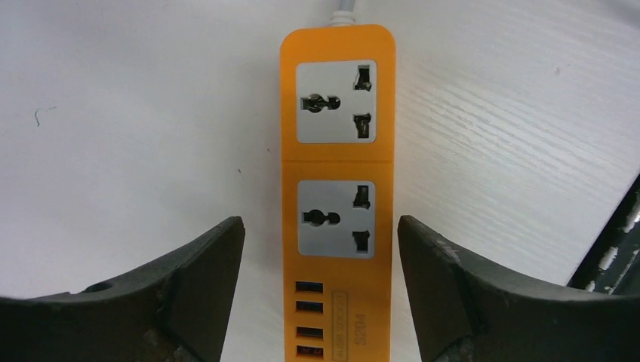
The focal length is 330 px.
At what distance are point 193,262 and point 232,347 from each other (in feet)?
0.41

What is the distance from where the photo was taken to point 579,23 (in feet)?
0.47

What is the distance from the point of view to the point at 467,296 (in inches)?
3.08

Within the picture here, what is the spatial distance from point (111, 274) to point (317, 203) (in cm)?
15.1

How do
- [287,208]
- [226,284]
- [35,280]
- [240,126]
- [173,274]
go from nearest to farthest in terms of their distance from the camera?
[173,274]
[226,284]
[287,208]
[240,126]
[35,280]

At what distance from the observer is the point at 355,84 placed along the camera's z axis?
133mm

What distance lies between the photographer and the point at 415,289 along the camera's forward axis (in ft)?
0.40

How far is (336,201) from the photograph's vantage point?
0.14m

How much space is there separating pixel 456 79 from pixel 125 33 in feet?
0.59

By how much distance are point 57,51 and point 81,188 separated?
8.2 cm

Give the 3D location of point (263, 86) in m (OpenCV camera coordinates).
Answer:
(-0.032, -0.050, 0.171)

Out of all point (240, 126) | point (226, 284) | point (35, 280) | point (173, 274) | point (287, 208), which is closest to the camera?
point (173, 274)

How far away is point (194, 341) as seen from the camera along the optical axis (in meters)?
0.09

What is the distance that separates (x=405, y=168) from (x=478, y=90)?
50 millimetres

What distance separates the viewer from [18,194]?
0.21 meters

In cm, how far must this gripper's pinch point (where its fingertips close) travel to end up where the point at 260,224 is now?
4.5

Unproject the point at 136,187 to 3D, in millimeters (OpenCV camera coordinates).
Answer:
(-112, 3, 191)

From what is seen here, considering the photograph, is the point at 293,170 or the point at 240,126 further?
the point at 240,126

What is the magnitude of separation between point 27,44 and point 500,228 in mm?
287

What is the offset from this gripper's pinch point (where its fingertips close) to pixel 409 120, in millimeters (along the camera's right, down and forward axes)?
(43, -49, 10)

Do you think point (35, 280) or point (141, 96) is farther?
point (35, 280)

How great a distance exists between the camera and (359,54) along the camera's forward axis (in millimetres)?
131

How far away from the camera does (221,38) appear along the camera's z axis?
0.567 ft

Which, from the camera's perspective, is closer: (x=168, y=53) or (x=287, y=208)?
(x=287, y=208)

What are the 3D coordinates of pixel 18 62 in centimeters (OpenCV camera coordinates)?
(-18.8, -7.3, 19.8)

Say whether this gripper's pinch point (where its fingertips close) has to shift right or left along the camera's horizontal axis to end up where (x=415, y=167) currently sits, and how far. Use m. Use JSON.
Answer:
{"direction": "right", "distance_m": 0.047}

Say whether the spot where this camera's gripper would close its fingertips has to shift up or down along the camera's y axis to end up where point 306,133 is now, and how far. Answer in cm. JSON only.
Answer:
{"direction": "up", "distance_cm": 3.9}
